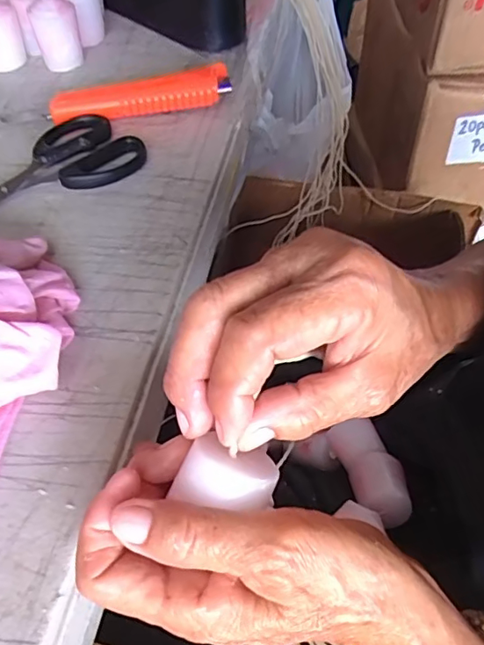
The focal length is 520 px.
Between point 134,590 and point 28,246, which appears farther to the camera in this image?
point 28,246

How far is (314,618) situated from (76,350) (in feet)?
0.576

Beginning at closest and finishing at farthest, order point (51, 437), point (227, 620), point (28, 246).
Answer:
point (227, 620), point (51, 437), point (28, 246)

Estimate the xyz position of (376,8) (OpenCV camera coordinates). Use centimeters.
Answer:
(21.3, -49.5, 98.1)

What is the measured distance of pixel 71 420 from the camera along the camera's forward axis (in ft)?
0.781

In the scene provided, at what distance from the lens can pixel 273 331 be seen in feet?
0.555

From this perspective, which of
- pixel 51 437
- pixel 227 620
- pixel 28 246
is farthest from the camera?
pixel 28 246

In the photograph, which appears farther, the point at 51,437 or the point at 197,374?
the point at 51,437

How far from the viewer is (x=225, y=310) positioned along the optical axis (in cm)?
18.0

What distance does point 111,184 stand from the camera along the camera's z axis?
0.368 m

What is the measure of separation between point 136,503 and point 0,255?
0.178m

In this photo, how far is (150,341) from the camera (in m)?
0.275

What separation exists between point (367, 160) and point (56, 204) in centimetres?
73.7

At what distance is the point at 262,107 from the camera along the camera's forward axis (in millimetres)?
530

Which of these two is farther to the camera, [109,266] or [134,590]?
[109,266]

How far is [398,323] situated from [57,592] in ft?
0.531

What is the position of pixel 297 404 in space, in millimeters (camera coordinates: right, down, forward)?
(19, 31, 185)

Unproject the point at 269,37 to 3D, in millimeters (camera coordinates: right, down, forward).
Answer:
(22, -255, 547)

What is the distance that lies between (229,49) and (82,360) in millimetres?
363

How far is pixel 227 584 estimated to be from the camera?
16.1 centimetres

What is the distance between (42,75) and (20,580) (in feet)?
1.461

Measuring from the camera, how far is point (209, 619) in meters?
0.156

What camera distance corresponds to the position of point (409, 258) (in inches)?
30.41
